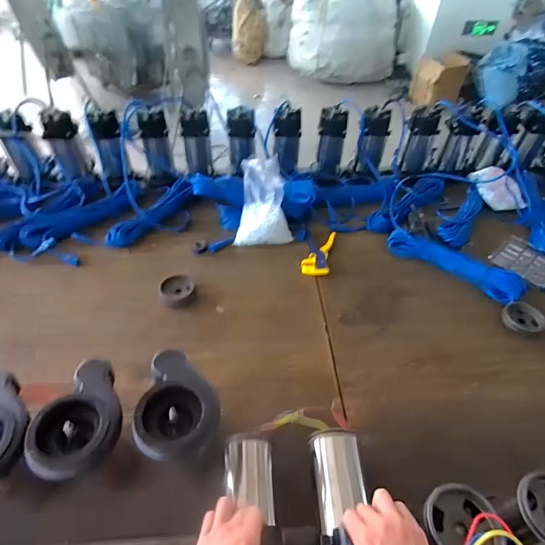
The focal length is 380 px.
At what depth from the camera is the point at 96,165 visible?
128.6cm

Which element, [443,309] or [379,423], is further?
[443,309]

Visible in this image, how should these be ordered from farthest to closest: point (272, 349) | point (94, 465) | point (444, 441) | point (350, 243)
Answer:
point (350, 243) > point (272, 349) > point (444, 441) > point (94, 465)

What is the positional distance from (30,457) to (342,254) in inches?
32.18

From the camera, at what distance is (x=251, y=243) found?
3.517 feet

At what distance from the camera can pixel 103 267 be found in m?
0.990

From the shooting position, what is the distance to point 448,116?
1.218 metres

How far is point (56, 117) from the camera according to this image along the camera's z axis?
3.765 ft

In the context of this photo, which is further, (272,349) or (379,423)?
(272,349)

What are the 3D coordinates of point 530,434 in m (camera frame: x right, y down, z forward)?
(0.500, 0.314, 0.729)

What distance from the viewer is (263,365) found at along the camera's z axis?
0.847m

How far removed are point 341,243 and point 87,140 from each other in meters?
0.899

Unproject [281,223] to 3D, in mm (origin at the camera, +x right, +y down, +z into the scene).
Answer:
(26, -139, 1066)

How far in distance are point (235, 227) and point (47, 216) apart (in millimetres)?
549

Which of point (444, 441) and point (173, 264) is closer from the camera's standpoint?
point (444, 441)

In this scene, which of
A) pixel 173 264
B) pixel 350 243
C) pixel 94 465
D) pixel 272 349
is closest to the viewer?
pixel 94 465

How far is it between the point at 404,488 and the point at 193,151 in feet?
3.548

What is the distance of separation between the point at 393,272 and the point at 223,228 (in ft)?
1.643

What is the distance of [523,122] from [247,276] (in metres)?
1.045

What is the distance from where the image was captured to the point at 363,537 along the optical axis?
430mm

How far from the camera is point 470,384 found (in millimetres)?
794

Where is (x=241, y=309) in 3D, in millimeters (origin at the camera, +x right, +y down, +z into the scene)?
(-77, 91, 926)

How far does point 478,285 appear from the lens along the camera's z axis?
3.140ft
